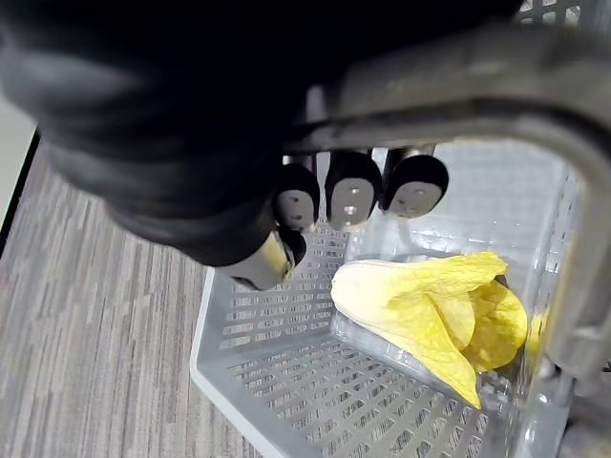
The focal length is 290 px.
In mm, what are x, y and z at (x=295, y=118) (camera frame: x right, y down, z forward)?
(-1, -26, 61)

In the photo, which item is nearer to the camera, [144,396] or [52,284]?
[144,396]

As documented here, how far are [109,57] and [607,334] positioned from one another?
0.119 m

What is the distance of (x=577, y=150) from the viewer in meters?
0.044

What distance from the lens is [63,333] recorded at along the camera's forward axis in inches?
40.68

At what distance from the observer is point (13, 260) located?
144.7cm

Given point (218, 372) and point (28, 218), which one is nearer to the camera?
point (218, 372)

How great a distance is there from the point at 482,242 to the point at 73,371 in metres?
1.214

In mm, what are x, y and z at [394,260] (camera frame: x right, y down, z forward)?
(120, 25, 361)

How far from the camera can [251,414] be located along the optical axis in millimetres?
237

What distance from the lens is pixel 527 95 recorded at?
4.1cm

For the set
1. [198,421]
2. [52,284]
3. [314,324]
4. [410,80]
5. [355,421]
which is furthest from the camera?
[52,284]

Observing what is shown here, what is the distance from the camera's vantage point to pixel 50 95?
43 mm

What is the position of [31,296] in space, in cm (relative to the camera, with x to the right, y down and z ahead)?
(-115.5, 24.2, 123.1)

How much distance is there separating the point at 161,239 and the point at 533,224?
33.8 cm

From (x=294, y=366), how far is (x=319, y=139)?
0.283m

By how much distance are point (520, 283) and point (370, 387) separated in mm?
176

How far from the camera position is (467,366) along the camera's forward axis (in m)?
0.243

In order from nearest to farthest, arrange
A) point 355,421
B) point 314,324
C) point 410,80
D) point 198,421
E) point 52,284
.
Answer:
point 410,80 < point 355,421 < point 314,324 < point 198,421 < point 52,284

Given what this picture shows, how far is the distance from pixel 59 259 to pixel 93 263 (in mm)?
274

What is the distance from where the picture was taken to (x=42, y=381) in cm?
100.0

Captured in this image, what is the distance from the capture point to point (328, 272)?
1.184ft

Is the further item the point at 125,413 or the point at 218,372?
the point at 125,413
